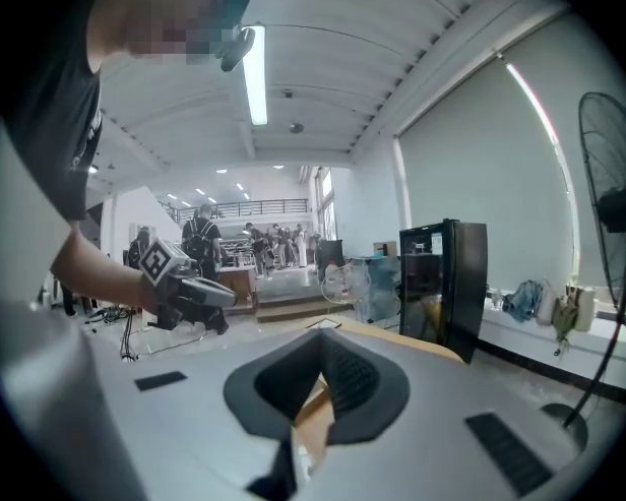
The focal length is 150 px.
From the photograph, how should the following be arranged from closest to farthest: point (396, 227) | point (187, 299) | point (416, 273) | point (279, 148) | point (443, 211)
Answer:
1. point (187, 299)
2. point (416, 273)
3. point (443, 211)
4. point (396, 227)
5. point (279, 148)

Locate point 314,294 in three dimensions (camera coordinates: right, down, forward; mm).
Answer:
(25, 788, 2692)

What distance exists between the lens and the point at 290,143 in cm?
249.7

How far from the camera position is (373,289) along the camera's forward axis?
1.751 metres

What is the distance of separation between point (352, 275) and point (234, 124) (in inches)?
115.31

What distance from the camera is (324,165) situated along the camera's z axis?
9.440ft

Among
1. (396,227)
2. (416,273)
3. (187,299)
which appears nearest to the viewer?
(187,299)

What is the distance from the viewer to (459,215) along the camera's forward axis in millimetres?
1157

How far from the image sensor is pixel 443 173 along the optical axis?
125.9cm

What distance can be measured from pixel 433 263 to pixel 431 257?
0.110 feet

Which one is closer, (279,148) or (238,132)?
(238,132)

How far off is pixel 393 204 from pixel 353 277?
3.925 feet

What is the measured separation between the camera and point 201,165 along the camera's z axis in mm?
2415

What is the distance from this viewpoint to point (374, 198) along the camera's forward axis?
2.371 m

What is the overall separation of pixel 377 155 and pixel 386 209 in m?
0.928

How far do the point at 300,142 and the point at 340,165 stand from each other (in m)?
0.935

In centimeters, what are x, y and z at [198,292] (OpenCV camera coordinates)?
(-19.8, 7.1, 22.8)

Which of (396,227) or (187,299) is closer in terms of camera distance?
(187,299)

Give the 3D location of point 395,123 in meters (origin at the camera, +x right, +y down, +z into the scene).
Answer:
(1.155, -1.821, 1.634)

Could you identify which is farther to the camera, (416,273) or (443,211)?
(443,211)

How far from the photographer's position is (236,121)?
1.711m

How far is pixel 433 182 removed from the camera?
1.421m

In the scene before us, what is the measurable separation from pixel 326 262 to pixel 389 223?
4.773 ft
